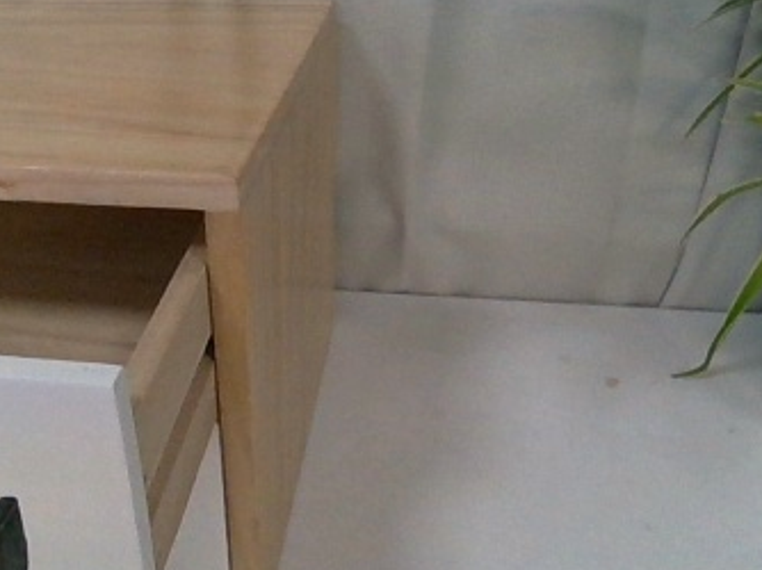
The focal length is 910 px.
Measure the sideways offset of the drawer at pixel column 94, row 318 from the jaws.
=> 9.3cm to the left.
How far ahead along the tool axis is the drawer from the TCP?
=> About 23.8cm.
